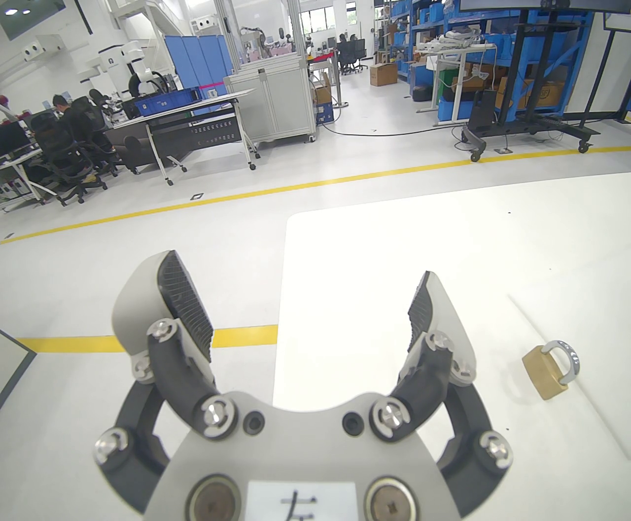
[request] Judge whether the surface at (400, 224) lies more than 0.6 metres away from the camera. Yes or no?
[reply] no
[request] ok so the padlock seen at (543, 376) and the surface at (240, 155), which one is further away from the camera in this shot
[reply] surface at (240, 155)
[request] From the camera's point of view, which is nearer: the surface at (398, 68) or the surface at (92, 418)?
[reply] surface at (92, 418)
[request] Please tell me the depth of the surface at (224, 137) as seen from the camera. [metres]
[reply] 2.65
